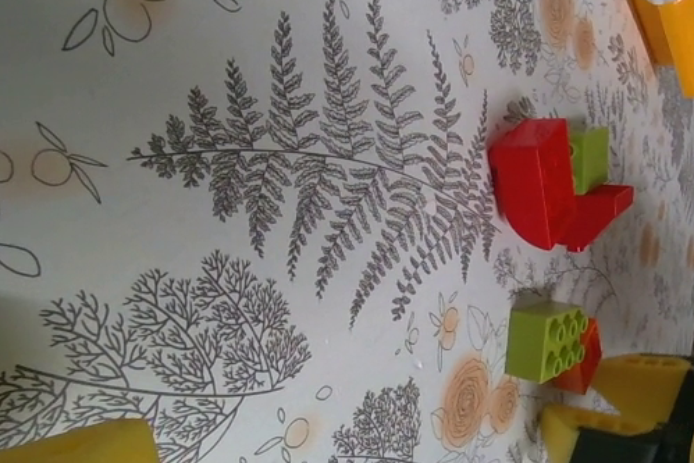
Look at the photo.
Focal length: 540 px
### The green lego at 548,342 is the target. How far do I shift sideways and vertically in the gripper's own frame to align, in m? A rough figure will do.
0.06 m to the right and 0.08 m down.

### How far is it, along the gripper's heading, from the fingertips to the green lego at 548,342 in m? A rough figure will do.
About 0.14 m.

